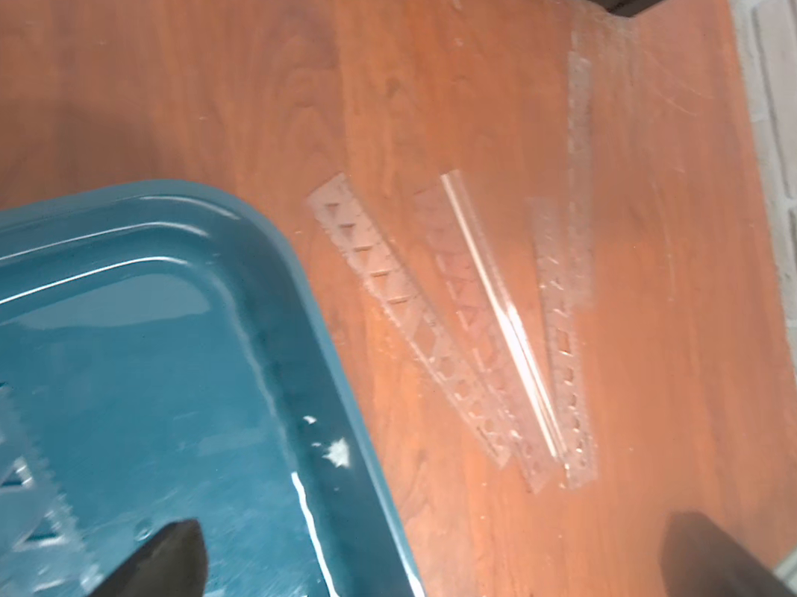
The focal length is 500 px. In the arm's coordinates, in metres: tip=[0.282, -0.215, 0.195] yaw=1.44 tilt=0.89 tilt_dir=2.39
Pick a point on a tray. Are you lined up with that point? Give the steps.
Tray: at (14, 387)
Spot straight below the gripper: (222, 435)
Error right in the image ≈ -0.079 m
Error up in the image ≈ 0.022 m
Image right, in the arm's axes = (cos(yaw), sin(yaw)) = (cos(1.44), sin(1.44)) = (0.130, 0.991)
Image up, in the arm's axes = (-sin(yaw), cos(yaw)) = (-0.991, 0.130)
Move = error right × image right + error up × image up = -0.079 × (0.130, 0.991) + 0.022 × (-0.991, 0.130) = (-0.032, -0.075) m
Target = tip + move = (0.282, -0.215) + (-0.032, -0.075) = (0.250, -0.290) m
Length of the move = √((-0.032)² + (-0.075)²) = 0.082 m
Lined up (within 0.02 m)? 0.082 ≥ 0.02, so no
